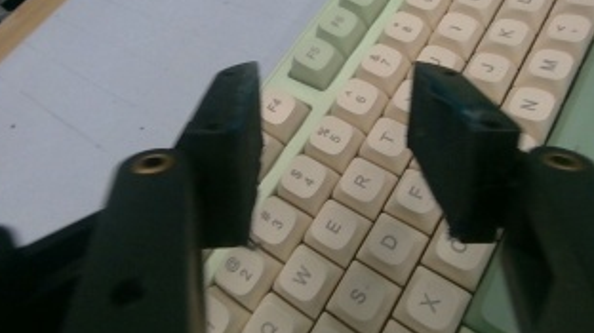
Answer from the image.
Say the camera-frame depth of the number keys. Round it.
Approx. 6 inches.
